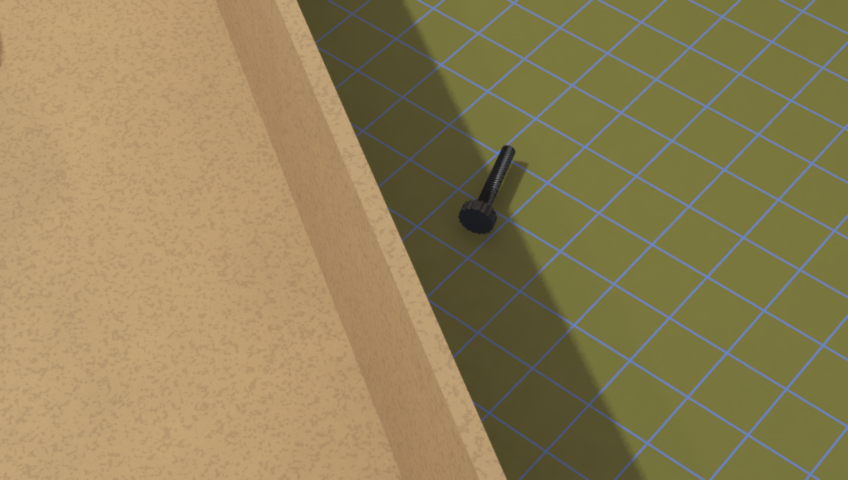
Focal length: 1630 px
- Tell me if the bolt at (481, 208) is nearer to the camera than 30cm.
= no
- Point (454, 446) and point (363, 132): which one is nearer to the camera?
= point (454, 446)
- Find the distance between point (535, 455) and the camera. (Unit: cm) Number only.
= 37.9
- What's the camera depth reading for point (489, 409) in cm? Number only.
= 38.7
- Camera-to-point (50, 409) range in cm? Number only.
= 38.5
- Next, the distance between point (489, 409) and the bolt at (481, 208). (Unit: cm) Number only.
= 5.6
